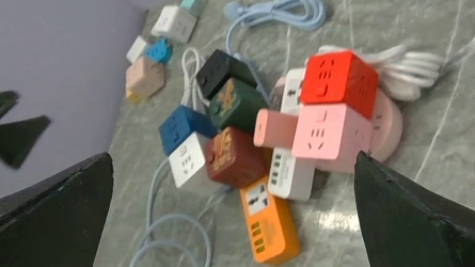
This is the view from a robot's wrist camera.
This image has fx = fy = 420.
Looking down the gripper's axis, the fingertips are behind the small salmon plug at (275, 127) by 21.3 cm.
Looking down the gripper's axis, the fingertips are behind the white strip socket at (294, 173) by 17.8 cm.
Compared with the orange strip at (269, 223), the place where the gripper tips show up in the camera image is higher.
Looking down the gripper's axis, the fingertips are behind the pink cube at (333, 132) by 17.6 cm.
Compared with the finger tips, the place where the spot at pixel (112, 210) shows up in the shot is lower.
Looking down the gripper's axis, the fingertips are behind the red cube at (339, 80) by 22.6 cm.
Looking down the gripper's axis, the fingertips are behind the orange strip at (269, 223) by 14.2 cm.
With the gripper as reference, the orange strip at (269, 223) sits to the right.
